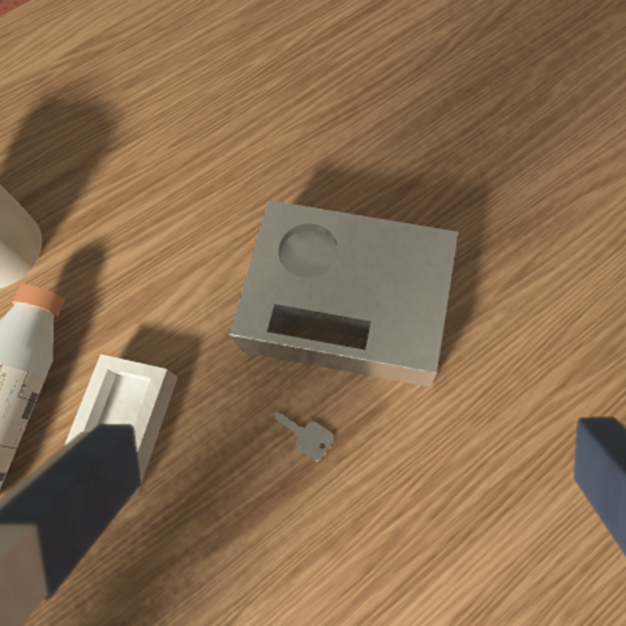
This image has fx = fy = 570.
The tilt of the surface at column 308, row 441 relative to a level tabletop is 0°.
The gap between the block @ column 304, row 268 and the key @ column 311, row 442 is 4 centimetres.
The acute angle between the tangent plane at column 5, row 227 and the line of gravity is 2°.
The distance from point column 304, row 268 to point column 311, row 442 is 12 centimetres.
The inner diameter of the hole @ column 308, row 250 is 4 centimetres.
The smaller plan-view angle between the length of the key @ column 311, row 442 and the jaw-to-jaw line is 35°.
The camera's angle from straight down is 21°.
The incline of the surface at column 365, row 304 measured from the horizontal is 0°.
